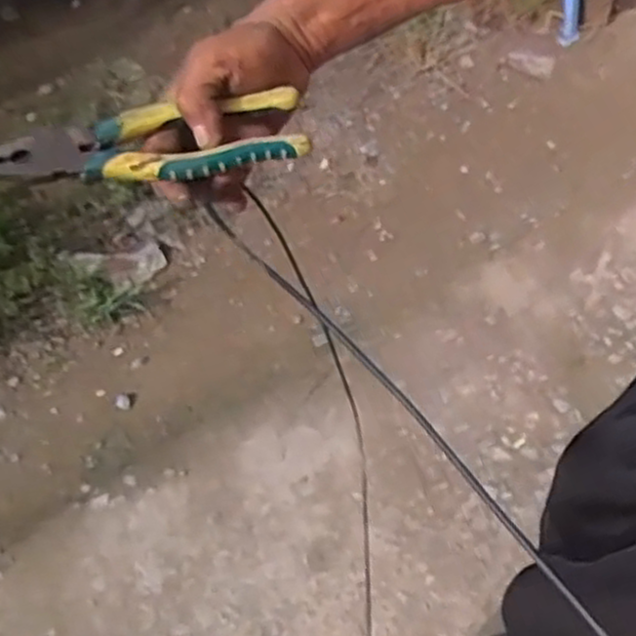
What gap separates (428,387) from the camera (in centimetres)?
156.5

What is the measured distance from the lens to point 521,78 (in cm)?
201.6

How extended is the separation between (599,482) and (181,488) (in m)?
1.07

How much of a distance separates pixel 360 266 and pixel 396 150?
0.37m

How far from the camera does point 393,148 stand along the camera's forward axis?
75.60 inches

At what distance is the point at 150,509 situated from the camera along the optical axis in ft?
4.85

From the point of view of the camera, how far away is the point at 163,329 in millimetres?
1687

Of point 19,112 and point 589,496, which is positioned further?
point 19,112

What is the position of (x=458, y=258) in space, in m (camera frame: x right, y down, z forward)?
(0.324, -0.135, 1.738)

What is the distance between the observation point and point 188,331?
169.0 cm

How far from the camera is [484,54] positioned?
2069 mm

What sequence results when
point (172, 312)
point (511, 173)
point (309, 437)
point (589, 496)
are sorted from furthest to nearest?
point (511, 173) > point (172, 312) > point (309, 437) > point (589, 496)

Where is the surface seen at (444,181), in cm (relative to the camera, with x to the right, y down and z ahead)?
(31.1, -33.5, 185.8)

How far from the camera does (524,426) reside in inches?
58.45

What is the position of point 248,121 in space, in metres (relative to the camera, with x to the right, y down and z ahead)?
(-0.046, -0.129, 0.499)

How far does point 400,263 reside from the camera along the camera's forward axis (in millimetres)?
1741

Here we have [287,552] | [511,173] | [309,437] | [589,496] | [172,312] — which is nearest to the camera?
[589,496]

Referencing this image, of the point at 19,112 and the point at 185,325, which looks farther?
the point at 19,112

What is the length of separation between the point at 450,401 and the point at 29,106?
129.6cm

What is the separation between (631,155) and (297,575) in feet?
4.42

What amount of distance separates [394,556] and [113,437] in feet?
1.95

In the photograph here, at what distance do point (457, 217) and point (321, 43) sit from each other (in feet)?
4.43

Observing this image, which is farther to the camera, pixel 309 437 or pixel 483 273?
pixel 483 273
